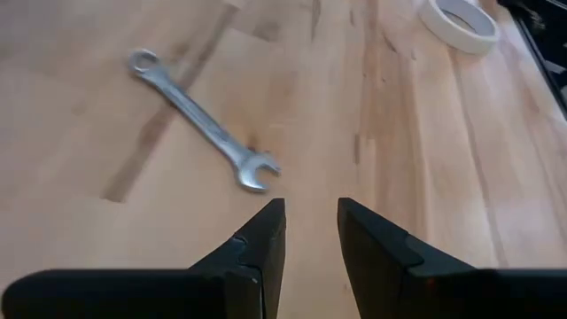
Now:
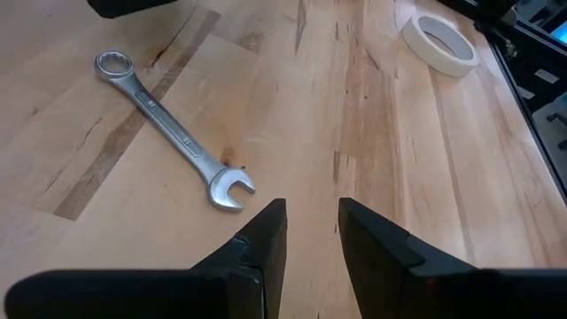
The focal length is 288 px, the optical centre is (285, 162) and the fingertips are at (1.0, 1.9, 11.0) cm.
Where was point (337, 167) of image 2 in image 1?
[358, 149]
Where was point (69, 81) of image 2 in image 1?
[107, 80]
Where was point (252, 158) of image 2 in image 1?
[275, 142]
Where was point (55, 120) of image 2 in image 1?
[97, 116]
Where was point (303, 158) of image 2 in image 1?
[324, 141]
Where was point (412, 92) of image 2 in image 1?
[431, 73]
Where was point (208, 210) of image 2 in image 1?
[238, 192]
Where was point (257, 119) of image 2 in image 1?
[278, 106]
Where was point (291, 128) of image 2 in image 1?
[311, 114]
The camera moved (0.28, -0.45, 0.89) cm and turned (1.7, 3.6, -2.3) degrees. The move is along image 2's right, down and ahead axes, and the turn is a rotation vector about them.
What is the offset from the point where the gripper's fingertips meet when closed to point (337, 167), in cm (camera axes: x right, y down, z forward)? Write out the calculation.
In image 1: (358, 149)
Lens distortion: small
With the camera's turn undone = (358, 149) rotated by (-1.7, -3.6, 2.3) degrees = (339, 160)
Parallax in y = 160 − 167 = -7 px, too small to triangulate
Estimated depth ≈ 19.6 cm
Right of the camera = (x − centre x) × depth ÷ focal length = (337 − 285) × 19.6 ÷ 288 = 3.5 cm
Down from the camera = (y − centre y) × depth ÷ focal length = (167 − 162) × 19.6 ÷ 288 = 0.3 cm
From the fingertips = (right, down, depth) − fingertips = (3.5, 0.3, 19.6) − (1.0, 1.9, 11.0) = (2.5, -1.6, 8.6) cm
Between the fingers? no
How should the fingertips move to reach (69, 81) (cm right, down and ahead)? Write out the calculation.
In image 1: (107, 80)
Lens distortion: small
With the camera's turn undone = (107, 80) rotated by (-1.7, -3.6, 2.3) degrees = (86, 78)
Parallax in x = 86 − 69 = 17 px
Pixels from centre = 86 − 285 = -199 px
Depth = (focal length × move right − pixels from centre × move ahead) ÷ parallax = (288 × 0.28 − (-199) × 0.89) ÷ 17 = (80.64 − (-177.11)) ÷ 17 = 257.75 ÷ 17 = 15.2 cm
Right of the camera ≈ -11.6 cm
Down from the camera ≈ -4.3 cm
From the fingertips = (right, down, depth) − fingertips = (-11.6, -4.3, 15.2) − (1.0, 1.9, 11.0) = (-12.6, -6.2, 4.2) cm
Between the fingers? no
